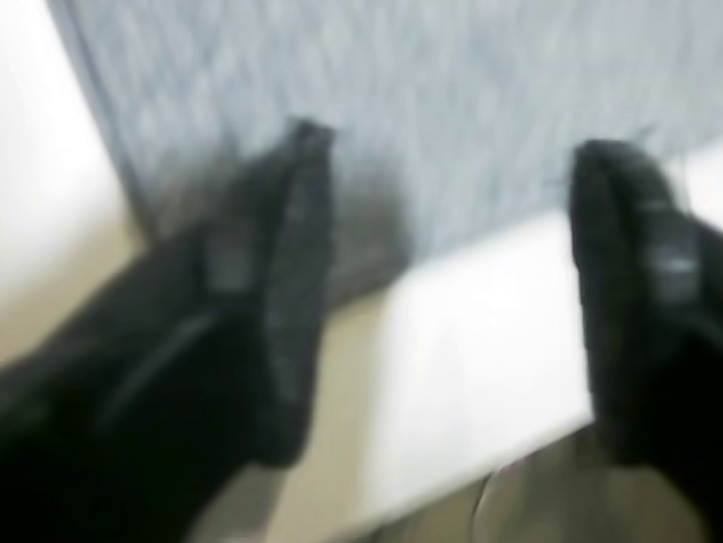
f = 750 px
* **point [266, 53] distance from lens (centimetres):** 16.1
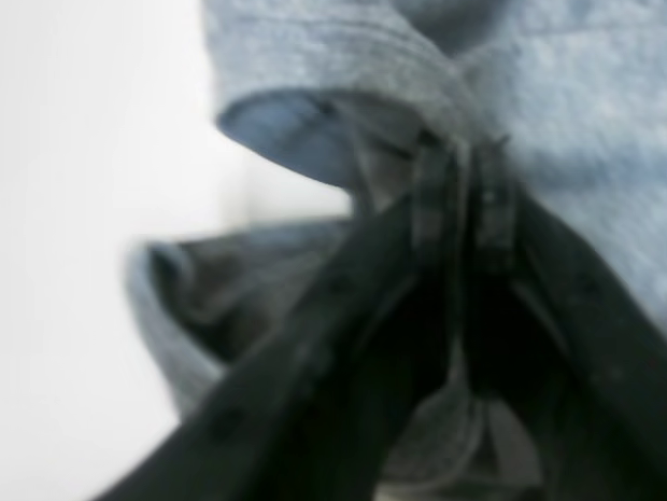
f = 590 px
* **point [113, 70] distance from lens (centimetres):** 24.1
